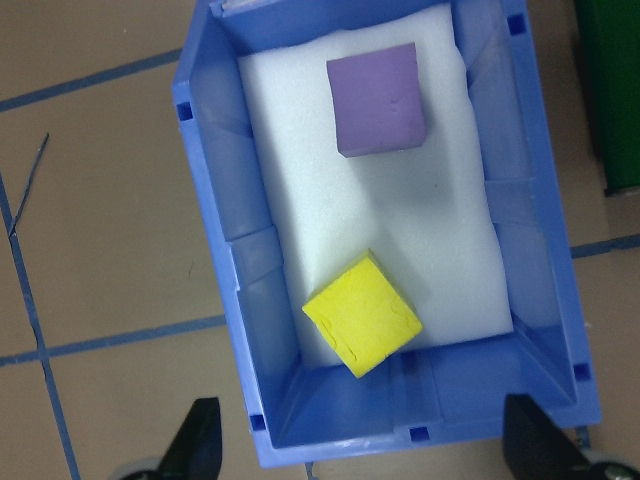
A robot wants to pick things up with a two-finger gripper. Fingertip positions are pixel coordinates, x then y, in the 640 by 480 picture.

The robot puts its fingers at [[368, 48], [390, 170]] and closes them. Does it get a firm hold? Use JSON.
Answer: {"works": true}

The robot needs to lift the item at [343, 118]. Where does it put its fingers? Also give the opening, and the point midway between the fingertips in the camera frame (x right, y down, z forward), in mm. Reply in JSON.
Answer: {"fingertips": [[323, 119], [433, 99]], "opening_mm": 79, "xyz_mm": [38, -93, 329]}

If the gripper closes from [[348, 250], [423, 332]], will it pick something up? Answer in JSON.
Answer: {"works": true}

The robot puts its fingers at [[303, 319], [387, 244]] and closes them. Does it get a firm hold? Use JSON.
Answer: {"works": false, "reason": "blocked"}

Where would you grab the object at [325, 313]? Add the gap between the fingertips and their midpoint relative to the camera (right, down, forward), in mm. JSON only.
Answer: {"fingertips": [[322, 340], [408, 274]], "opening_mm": 80, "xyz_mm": [30, 49, 339]}

